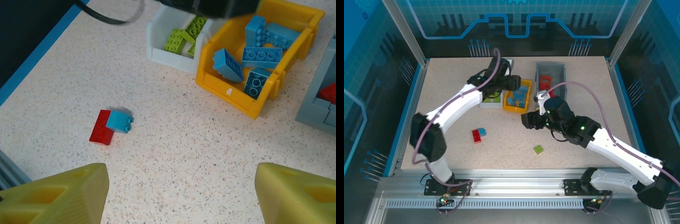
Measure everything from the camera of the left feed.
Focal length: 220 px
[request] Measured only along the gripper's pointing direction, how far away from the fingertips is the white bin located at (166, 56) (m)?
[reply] 0.330 m
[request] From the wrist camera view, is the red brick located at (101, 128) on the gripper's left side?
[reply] yes
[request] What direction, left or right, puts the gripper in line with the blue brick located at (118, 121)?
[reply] left
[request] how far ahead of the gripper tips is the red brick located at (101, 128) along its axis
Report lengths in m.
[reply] 0.262 m
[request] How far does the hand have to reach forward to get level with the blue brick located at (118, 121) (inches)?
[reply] 10.3 in
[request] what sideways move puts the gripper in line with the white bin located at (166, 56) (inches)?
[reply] left 1.0 in
